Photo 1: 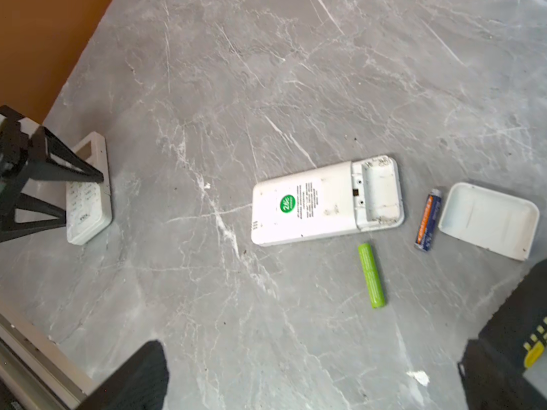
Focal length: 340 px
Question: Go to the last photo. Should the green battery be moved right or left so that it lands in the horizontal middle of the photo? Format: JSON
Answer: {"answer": "left"}

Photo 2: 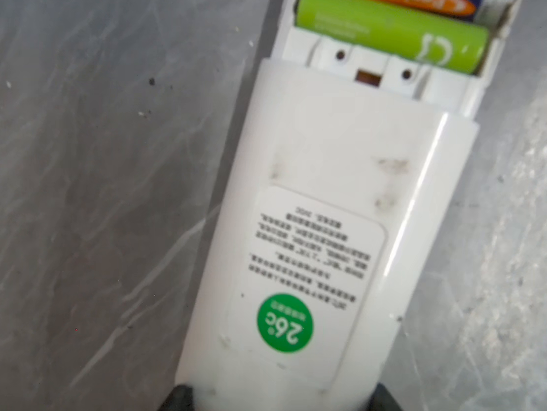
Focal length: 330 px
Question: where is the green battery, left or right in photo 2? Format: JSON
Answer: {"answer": "right"}

